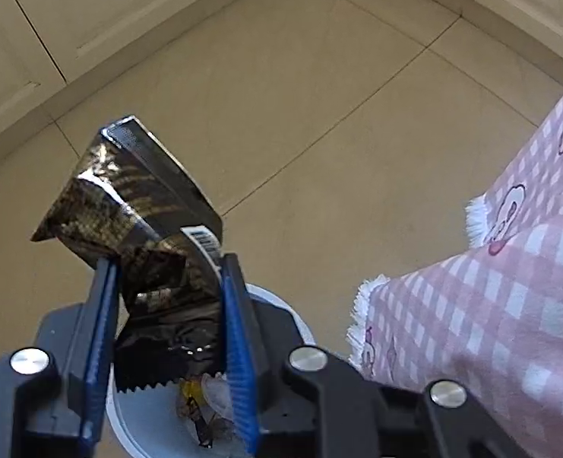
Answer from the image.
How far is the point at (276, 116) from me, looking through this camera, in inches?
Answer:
The depth is 37.7 in.
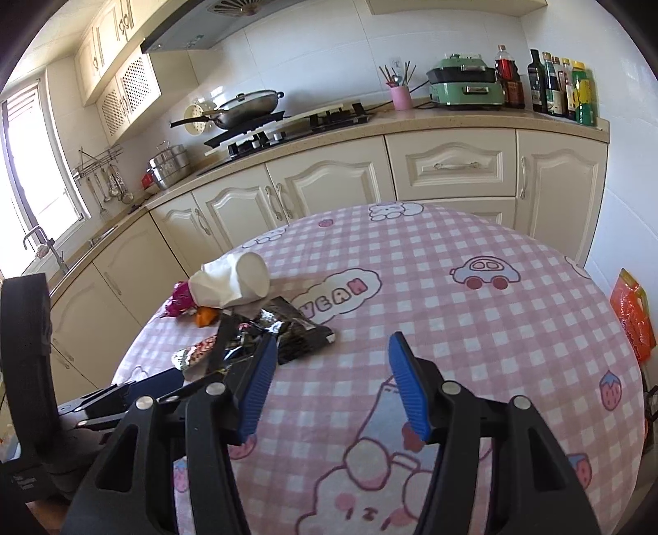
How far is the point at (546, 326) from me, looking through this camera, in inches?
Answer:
The depth is 5.5 in.
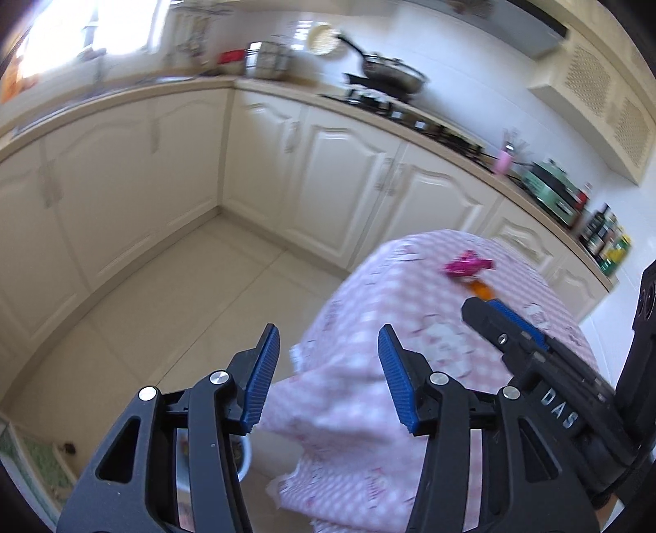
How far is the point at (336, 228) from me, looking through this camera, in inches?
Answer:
The depth is 43.4 in.
